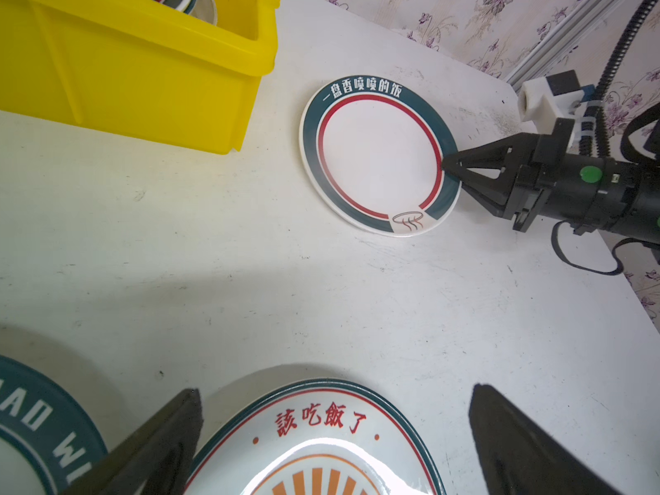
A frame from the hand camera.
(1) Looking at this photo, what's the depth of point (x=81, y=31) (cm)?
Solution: Approx. 13.8 cm
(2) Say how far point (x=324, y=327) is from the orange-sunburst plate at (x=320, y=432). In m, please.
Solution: Approx. 0.063 m
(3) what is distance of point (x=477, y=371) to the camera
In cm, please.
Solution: Approx. 25.9 cm
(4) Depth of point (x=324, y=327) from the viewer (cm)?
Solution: Approx. 21.3 cm
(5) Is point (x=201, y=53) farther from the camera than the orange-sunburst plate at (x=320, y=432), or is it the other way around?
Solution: The orange-sunburst plate at (x=320, y=432)
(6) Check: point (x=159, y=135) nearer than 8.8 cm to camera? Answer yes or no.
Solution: No
